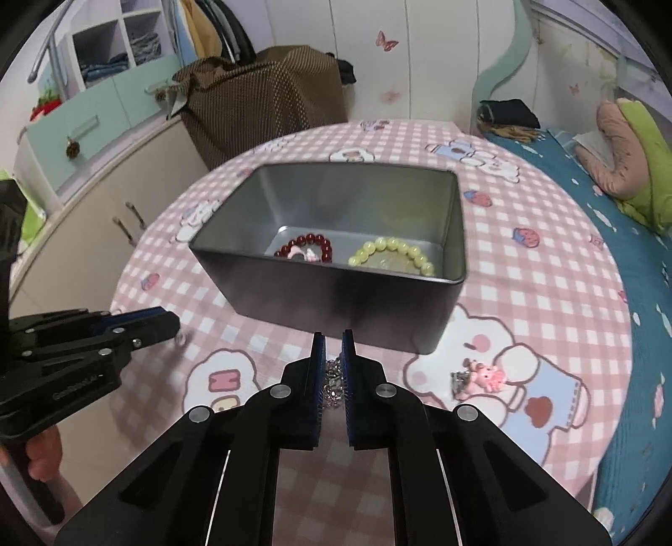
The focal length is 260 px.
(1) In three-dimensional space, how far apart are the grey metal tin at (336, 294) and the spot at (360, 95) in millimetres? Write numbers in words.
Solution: one thousand five hundred seventy-two millimetres
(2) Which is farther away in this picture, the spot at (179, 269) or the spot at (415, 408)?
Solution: the spot at (179, 269)
